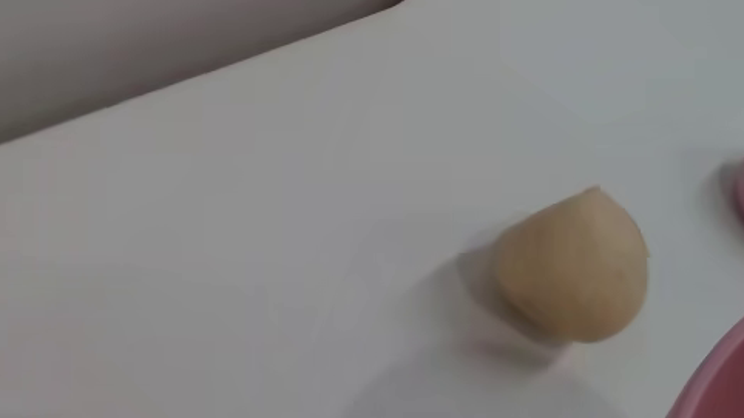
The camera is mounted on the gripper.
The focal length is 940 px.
required jaw opening for the beige ball: 53 millimetres
